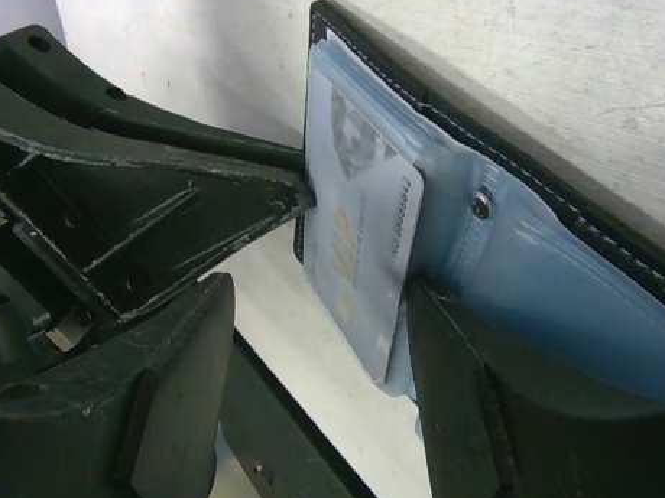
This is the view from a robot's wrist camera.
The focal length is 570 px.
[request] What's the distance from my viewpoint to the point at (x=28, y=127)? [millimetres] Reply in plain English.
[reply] Looking through the camera, the point at (x=28, y=127) is about 169 millimetres away.
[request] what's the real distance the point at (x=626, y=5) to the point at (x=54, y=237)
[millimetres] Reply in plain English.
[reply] The actual distance between the point at (x=626, y=5) and the point at (x=54, y=237) is close to 169 millimetres.
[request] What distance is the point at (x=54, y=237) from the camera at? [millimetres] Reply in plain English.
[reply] From the lens, the point at (x=54, y=237) is about 182 millimetres away.
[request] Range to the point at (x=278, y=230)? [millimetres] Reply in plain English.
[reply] In camera coordinates, the point at (x=278, y=230) has a depth of 246 millimetres.
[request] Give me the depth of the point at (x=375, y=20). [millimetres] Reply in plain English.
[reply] In camera coordinates, the point at (x=375, y=20) has a depth of 144 millimetres.
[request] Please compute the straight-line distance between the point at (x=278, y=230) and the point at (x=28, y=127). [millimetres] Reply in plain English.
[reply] Between the point at (x=278, y=230) and the point at (x=28, y=127), the distance is 107 millimetres.
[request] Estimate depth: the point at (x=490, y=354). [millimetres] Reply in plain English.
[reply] The depth of the point at (x=490, y=354) is 91 millimetres.
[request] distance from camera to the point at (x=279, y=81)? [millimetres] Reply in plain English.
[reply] The z-distance from the camera to the point at (x=279, y=81) is 201 millimetres.
